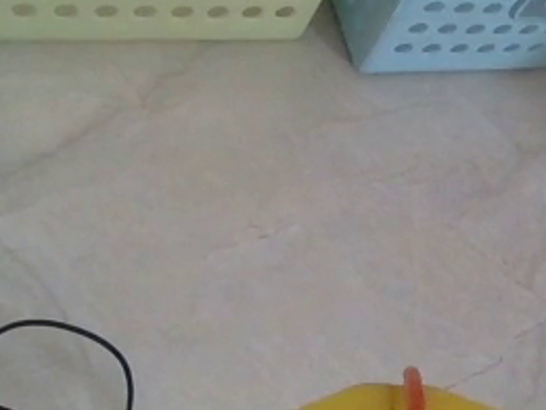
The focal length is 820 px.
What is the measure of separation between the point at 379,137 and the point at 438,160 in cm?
2.8

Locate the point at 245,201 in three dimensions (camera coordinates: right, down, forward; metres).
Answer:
(-0.010, -0.002, 0.324)

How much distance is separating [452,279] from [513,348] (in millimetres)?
36

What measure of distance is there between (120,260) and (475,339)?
0.138 metres

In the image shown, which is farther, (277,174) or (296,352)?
(277,174)

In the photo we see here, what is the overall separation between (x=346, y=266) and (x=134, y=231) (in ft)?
0.264

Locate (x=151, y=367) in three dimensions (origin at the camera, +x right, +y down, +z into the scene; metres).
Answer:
(-0.039, 0.053, 0.286)

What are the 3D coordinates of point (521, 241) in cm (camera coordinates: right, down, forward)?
(10.8, 1.6, 35.0)

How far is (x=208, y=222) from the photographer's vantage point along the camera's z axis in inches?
12.44

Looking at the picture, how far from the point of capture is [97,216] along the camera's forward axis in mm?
306

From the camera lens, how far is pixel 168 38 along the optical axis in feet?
1.129

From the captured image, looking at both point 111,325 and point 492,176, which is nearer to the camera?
point 111,325

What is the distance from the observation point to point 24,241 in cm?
29.5

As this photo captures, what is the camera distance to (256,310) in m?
0.304

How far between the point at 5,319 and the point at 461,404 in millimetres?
223

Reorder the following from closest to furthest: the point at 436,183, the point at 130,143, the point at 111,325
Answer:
the point at 111,325
the point at 130,143
the point at 436,183

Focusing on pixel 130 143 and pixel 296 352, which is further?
pixel 130 143

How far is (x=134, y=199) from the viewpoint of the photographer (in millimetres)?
313

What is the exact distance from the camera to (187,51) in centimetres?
34.9

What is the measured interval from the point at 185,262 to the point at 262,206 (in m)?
0.039

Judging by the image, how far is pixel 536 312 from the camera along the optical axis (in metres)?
0.334

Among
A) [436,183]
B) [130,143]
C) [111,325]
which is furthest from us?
[436,183]

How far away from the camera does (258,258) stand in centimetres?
31.4
